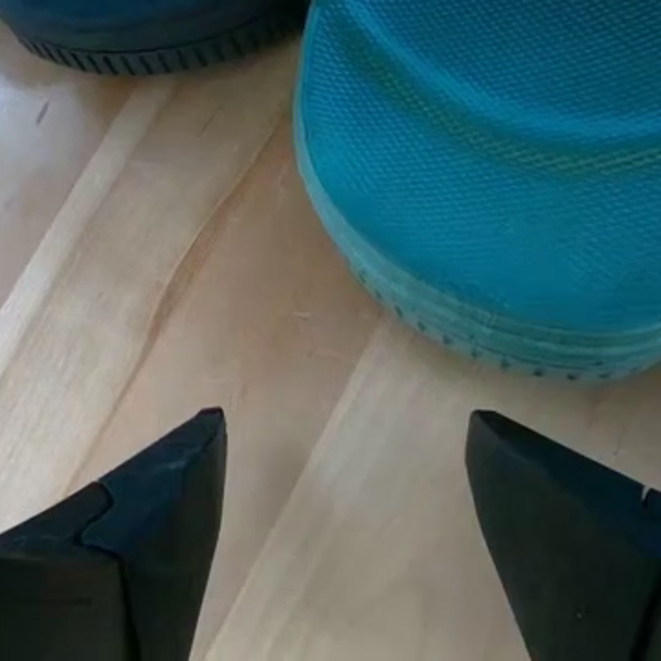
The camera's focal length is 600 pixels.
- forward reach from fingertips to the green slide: 1.6 centimetres
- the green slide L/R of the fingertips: right
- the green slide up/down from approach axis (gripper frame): up by 4.8 centimetres
